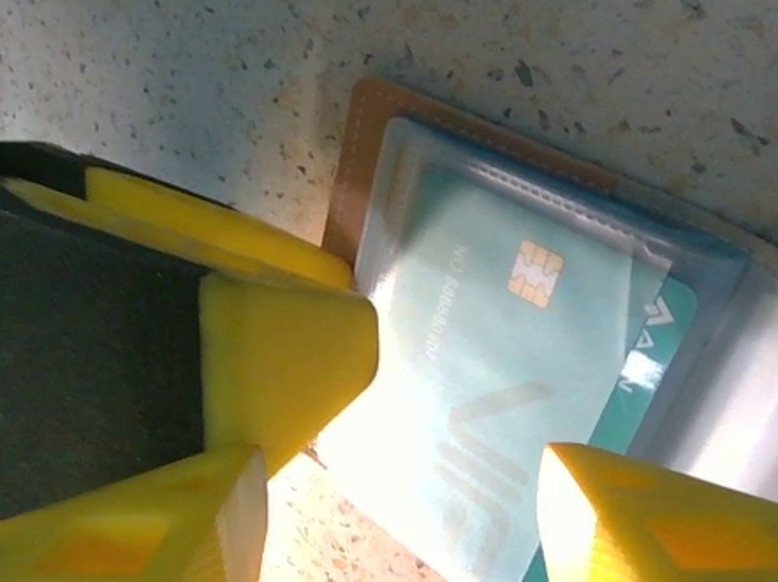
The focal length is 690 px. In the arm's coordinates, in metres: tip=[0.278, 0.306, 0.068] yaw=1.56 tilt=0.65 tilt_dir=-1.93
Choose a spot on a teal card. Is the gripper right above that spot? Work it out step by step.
Teal card: pixel (469, 392)
Where the gripper would land: (534, 365)
Offset right in the picture ≈ -0.014 m
Offset up in the picture ≈ -0.010 m
Picture right, in the arm's axes = (cos(yaw), sin(yaw)) = (cos(1.56), sin(1.56)) = (0.011, 1.000)
Picture up, in the arm's axes = (-sin(yaw), cos(yaw)) = (-1.000, 0.011)
Move = offset right × picture right + offset up × picture up = -0.014 × (0.011, 1.000) + (-0.010) × (-1.000, 0.011) = (0.010, -0.014) m
New position = tip + move = (0.278, 0.306) + (0.010, -0.014) = (0.288, 0.292) m
Length of the move = √(0.010² + (-0.014)²) = 0.017 m
Lined up (within 0.02 m)? 0.017 < 0.02, so yes
